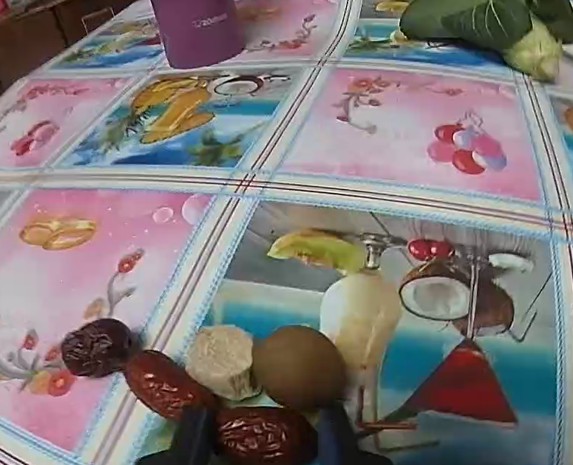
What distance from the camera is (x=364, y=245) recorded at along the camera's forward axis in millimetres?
172

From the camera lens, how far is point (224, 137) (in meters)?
0.245

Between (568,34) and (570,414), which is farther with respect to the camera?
(568,34)

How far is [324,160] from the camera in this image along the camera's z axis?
21.8 centimetres

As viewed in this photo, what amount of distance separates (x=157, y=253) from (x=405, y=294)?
0.101 metres

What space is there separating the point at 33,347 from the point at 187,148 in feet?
0.438

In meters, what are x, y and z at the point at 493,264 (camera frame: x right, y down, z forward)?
(0.077, 0.010, 0.158)

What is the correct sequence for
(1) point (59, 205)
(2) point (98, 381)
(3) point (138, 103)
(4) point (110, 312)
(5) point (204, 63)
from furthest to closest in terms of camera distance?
(5) point (204, 63) → (3) point (138, 103) → (1) point (59, 205) → (4) point (110, 312) → (2) point (98, 381)

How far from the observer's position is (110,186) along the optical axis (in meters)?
0.228

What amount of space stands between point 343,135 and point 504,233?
98 mm

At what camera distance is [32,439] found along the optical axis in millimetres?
127

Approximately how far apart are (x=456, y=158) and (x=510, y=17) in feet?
0.476

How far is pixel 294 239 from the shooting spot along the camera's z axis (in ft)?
0.586

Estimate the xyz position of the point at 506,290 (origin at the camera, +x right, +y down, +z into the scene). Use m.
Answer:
(0.079, 0.018, 0.149)

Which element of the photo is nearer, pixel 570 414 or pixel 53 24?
pixel 570 414

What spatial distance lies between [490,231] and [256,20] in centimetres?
31.7

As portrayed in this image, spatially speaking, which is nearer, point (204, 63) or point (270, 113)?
point (270, 113)

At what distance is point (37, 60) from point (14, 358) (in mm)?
1492

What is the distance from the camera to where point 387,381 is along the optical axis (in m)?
0.130

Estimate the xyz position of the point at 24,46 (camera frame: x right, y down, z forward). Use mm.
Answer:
(-856, -664, 1263)

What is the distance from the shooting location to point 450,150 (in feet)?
0.699

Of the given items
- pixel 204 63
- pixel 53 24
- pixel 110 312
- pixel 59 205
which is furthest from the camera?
pixel 53 24

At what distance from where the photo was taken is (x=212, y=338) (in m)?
0.134
